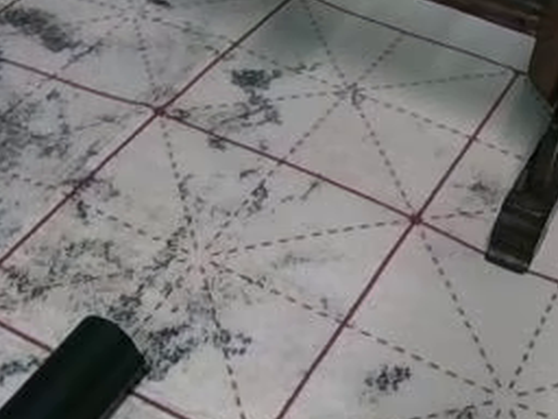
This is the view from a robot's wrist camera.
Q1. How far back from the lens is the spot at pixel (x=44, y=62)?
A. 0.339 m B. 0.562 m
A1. A. 0.339 m

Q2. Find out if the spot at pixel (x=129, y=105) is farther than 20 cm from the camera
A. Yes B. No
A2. A. Yes

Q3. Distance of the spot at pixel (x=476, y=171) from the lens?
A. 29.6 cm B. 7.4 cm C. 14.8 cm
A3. A. 29.6 cm

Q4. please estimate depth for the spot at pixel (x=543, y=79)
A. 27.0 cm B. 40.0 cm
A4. A. 27.0 cm

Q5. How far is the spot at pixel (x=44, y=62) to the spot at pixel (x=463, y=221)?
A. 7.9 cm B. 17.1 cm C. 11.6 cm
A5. B. 17.1 cm

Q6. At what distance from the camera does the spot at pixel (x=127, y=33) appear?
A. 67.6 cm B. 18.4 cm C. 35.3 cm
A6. C. 35.3 cm

